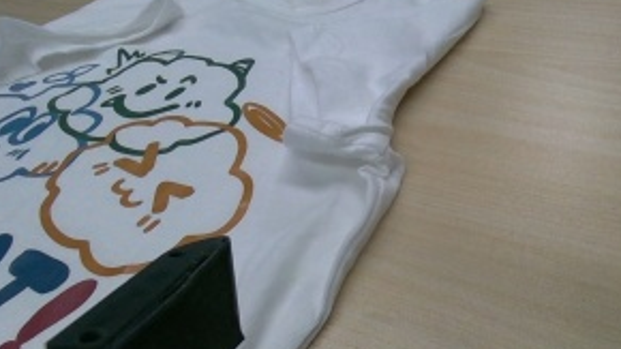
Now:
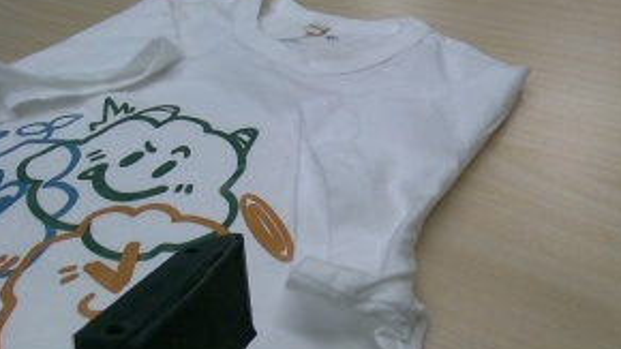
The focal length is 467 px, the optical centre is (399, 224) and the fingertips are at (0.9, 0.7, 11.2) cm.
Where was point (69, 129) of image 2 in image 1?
[89, 75]
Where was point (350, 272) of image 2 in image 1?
[335, 124]
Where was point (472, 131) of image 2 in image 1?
[438, 35]
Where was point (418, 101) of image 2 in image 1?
[391, 20]
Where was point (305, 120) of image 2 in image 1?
[294, 45]
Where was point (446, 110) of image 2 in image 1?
[416, 23]
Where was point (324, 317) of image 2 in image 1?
[316, 172]
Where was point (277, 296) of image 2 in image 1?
[277, 164]
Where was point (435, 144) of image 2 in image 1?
[406, 47]
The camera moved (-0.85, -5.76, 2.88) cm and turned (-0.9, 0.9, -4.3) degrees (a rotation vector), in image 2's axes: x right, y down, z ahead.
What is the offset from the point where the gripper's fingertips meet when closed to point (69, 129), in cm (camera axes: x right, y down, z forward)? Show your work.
Match in image 1: (89, 75)
Lens distortion: small
Without the rotation = (89, 75) rotated by (0.9, -0.9, 4.3) degrees = (89, 42)
Shift in y = 42 - 129 = -87 px
Pixels from centre = 42 - 224 = -182 px
Depth = (focal length × move down - pixels from centre × move ahead) / shift = (467 × (-5.76) - (-182) × 2.88) / (-87) = (-2689.92 - (-524.16)) / (-87) = -2165.76 / (-87) = 24.9 cm
Right of the camera ≈ -17.8 cm
Down from the camera ≈ -5.1 cm
Offset = (right, down, depth) - fingertips = (-17.8, -5.1, 24.9) - (0.9, 0.7, 11.2) = (-18.7, -5.8, 13.7) cm
Between the fingers? no
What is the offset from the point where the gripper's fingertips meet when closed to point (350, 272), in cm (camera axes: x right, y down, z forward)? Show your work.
Match in image 1: (335, 124)
Lens distortion: small
Without the rotation = (335, 124) rotated by (0.9, -0.9, 4.3) degrees = (335, 111)
Shift in y = 111 - 272 = -161 px
Pixels from centre = 111 - 224 = -113 px
Depth = (focal length × move down - pixels from centre × move ahead) / shift = (467 × (-5.76) - (-113) × 2.88) / (-161) = (-2689.92 - (-325.44)) / (-161) = -2364.48 / (-161) = 14.7 cm
Right of the camera = (x - centre x) × depth / focal length = (350 - 399) × 14.7 / 467 = -1.5 cm
Down from the camera = (y - centre y) × depth / focal length = (272 - 224) × 14.7 / 467 = 1.5 cm
Offset = (right, down, depth) - fingertips = (-1.5, 1.5, 14.7) - (0.9, 0.7, 11.2) = (-2.4, 0.8, 3.5) cm
Between the fingers? no
